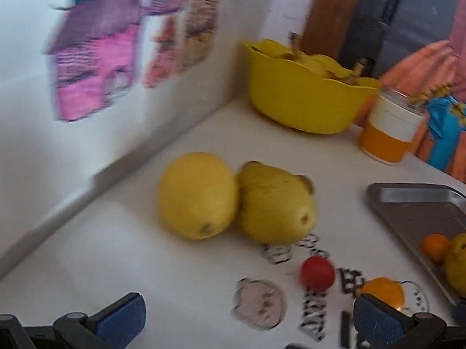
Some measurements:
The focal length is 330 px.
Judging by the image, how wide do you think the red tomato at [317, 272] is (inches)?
0.9 in
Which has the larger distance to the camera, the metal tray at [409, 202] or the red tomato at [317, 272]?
the metal tray
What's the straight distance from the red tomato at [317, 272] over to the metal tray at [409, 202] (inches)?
8.9 in
